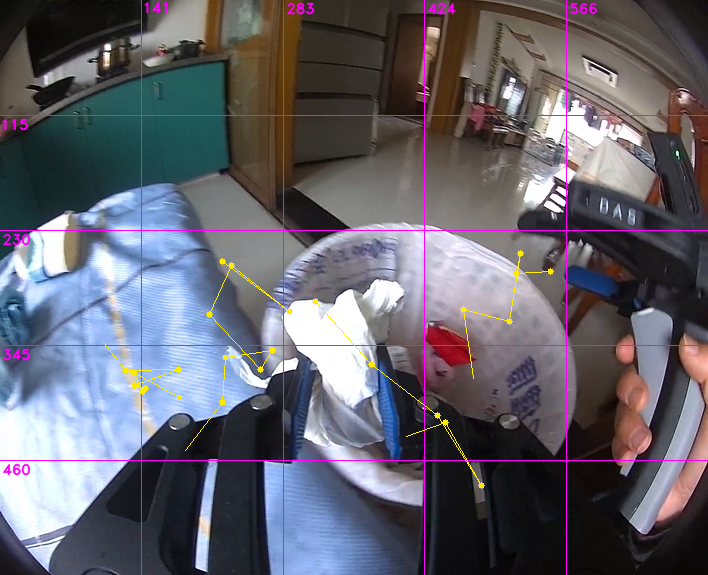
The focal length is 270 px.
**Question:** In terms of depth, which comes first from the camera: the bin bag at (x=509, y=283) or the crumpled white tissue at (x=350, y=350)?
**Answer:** crumpled white tissue

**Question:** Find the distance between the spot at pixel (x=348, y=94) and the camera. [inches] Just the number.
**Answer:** 59.5

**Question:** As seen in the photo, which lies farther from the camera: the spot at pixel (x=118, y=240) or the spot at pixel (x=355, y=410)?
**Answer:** spot at pixel (x=118, y=240)

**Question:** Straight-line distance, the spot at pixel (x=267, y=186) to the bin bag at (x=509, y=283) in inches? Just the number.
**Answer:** 46.2

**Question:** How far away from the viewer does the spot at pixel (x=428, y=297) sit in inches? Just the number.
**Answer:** 13.7

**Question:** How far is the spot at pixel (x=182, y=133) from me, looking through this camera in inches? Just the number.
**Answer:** 46.3

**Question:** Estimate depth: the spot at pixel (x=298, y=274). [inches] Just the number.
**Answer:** 8.9

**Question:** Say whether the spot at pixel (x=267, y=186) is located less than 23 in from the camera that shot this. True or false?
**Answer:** False.

